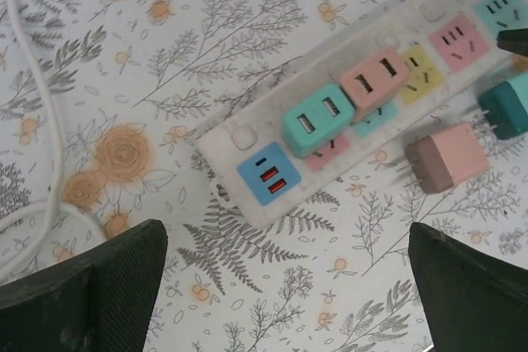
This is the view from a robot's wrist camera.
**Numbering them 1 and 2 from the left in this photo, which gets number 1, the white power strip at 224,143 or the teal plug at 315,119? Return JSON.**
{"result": "the white power strip"}

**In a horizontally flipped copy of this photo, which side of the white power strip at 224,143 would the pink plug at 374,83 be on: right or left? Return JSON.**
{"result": "left"}

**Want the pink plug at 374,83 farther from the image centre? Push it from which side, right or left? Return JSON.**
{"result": "left"}

